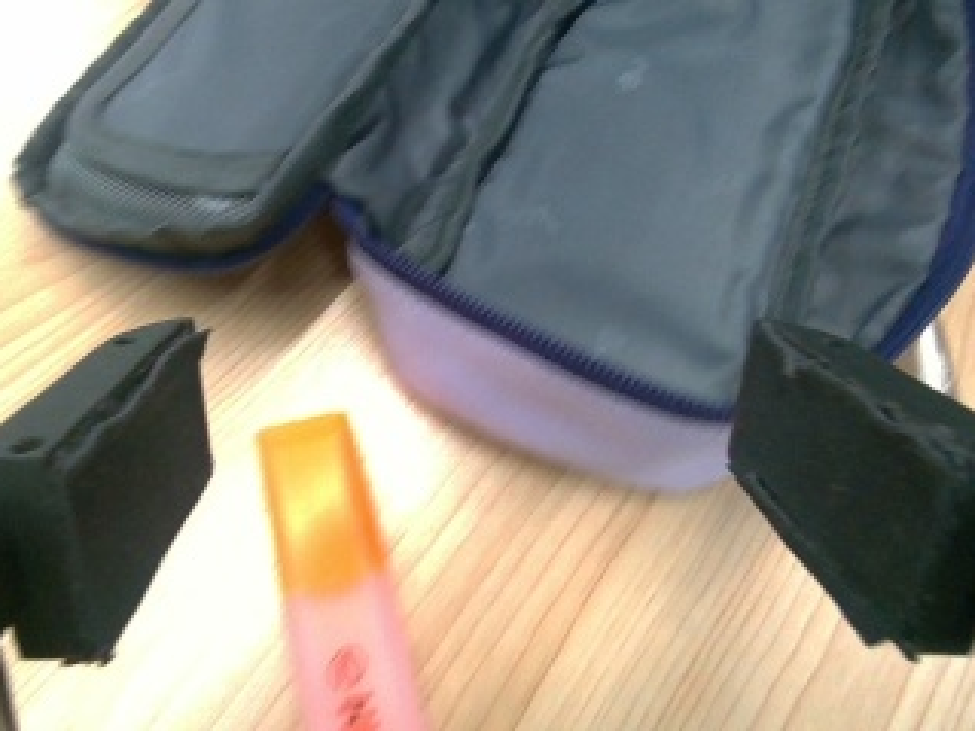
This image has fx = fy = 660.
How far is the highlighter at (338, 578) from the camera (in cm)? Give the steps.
Physical size ≈ 2.4 cm
Endpoints: (281, 589), (389, 569)
Size in the image = √((389 − 281)² + (589 − 569)²) = 110 px
Depth = focal length × physical size ÷ size in the image = 660 × 2.4 ÷ 110 = 14.4 cm
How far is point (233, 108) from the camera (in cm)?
17.6
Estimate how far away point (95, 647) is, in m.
0.071
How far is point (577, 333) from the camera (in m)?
0.170
